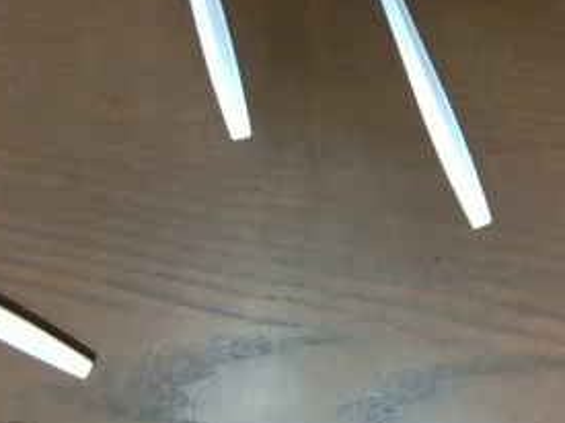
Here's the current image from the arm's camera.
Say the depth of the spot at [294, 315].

Maybe 10.7in.

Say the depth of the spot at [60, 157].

Maybe 10.8in.

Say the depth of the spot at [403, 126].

Maybe 10.3in.

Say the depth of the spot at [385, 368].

Maybe 10.6in.

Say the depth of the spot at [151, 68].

Maybe 10.5in.

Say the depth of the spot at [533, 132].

Maybe 10.2in.

